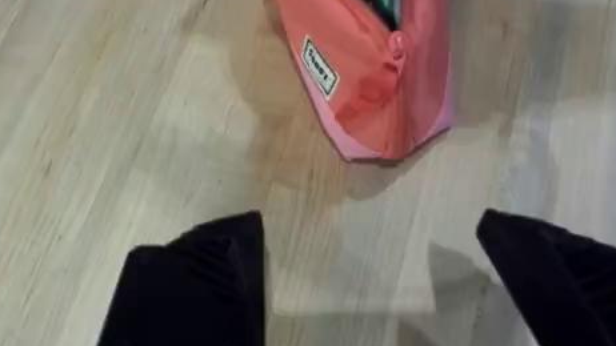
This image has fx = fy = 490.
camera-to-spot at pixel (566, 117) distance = 327 mm
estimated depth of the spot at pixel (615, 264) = 174 mm
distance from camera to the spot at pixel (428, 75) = 260 mm
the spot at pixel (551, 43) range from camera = 347 mm
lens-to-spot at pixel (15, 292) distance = 282 mm
